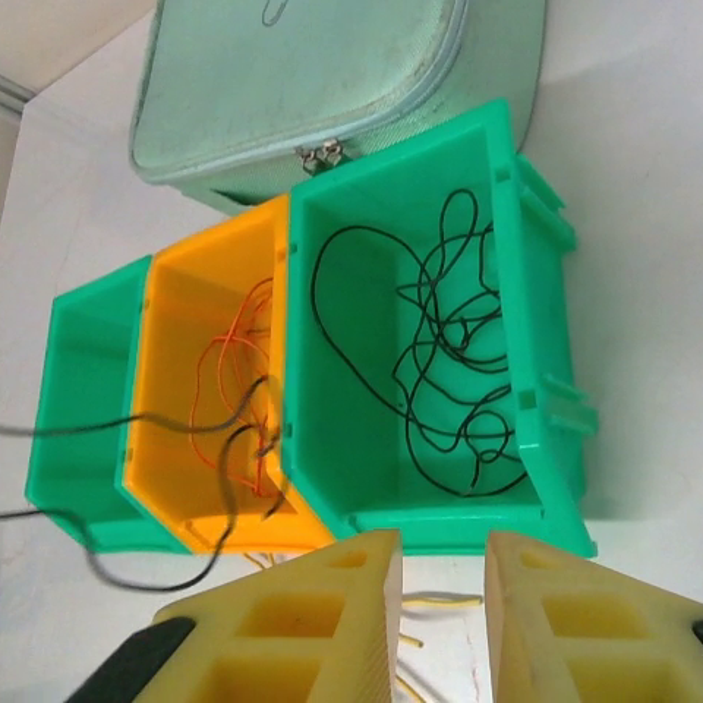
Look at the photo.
Swinging the camera left or right: which one points it more away from the orange bin near (169, 321)?
Answer: right
If you stood where the camera is, facing the same way, which way, right or left, would you turn your head to look straight at the green bin near (81, 396)?
Answer: left
In an unaltered print of this photo, which half, left or right, should you tell a friend to check for the part of the orange bin near (169, 321)?
Answer: left
